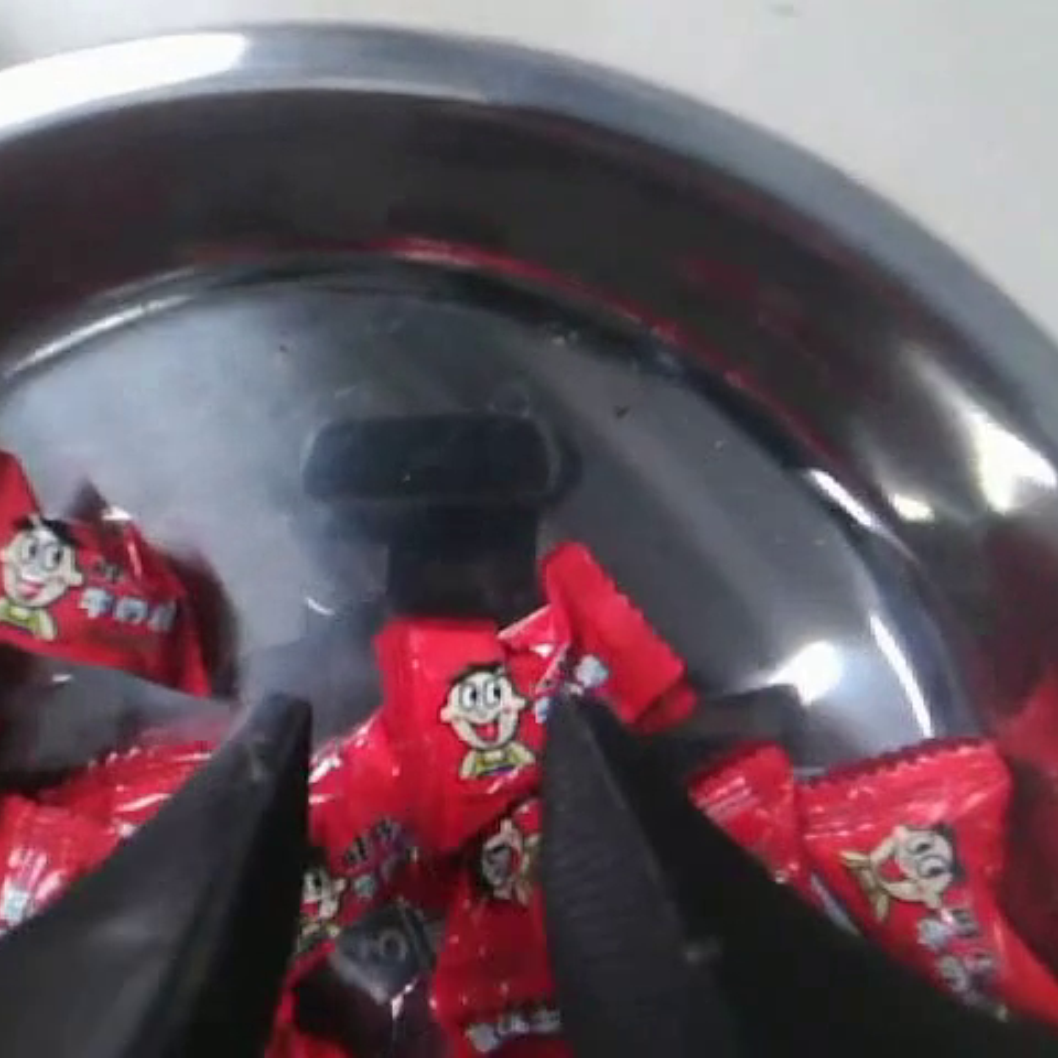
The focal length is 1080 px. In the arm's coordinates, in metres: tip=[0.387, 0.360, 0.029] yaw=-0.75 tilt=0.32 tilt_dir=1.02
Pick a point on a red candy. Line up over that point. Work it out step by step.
Red candy: pixel (477, 706)
Where the gripper would land: (442, 710)
Error right in the picture ≈ 0.005 m
Error up in the picture ≈ 0.001 m
Picture right, in the arm's axes = (cos(yaw), sin(yaw)) = (cos(-0.75), sin(-0.75)) = (0.732, -0.682)
Picture up, in the arm's axes = (-sin(yaw), cos(yaw)) = (0.682, 0.732)
Move = error right × picture right + error up × picture up = 0.005 × (0.732, -0.682) + 0.001 × (0.682, 0.732) = (0.004, -0.003) m
Target = tip + move = (0.387, 0.360) + (0.004, -0.003) = (0.391, 0.357) m
Distance to move = √(0.004² + (-0.003)²) = 0.005 m
Already lined up (within 0.02 m)? 0.005 < 0.02, so yes
